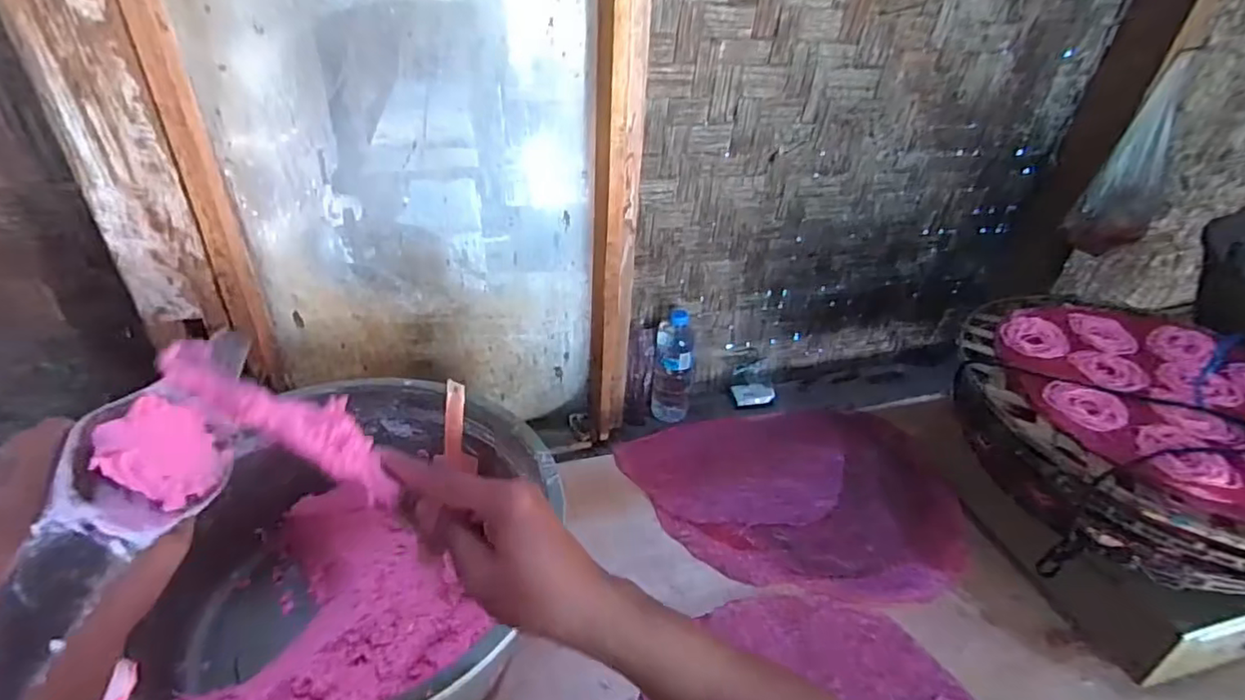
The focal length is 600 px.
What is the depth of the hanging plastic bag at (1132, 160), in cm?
100.1
